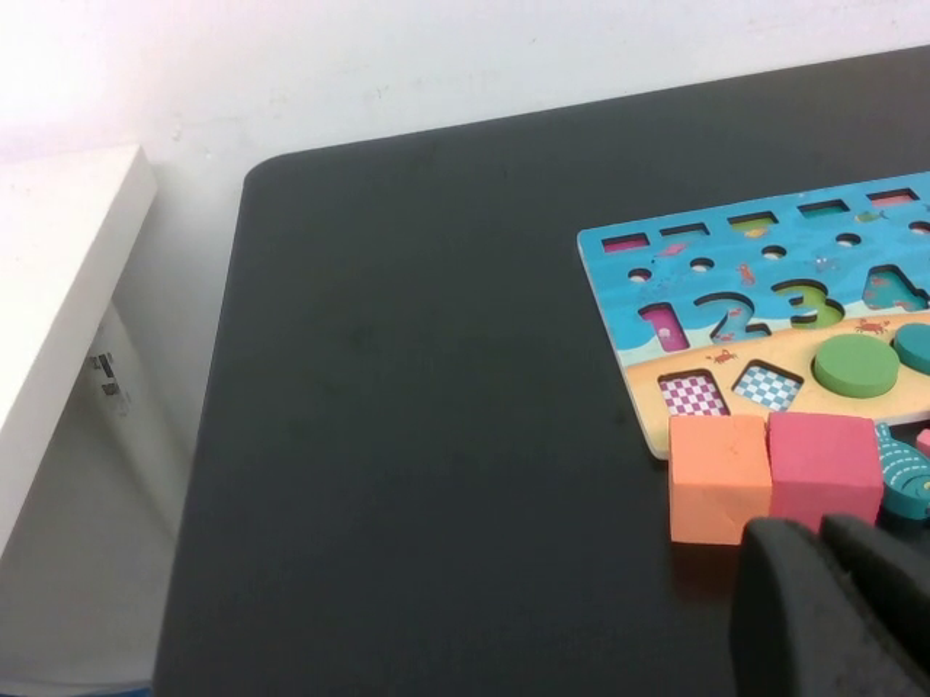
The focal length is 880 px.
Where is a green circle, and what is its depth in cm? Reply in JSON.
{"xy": [858, 366], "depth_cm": 39.1}
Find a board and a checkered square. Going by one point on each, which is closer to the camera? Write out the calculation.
Board: pixel (721, 301), depth ≈ 45.2 cm
Checkered square: pixel (763, 385), depth ≈ 40.1 cm
Depths: 40.1 < 45.2
Closer: checkered square
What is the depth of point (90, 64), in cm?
60.7
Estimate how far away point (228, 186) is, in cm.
66.9
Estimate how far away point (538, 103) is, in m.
0.66
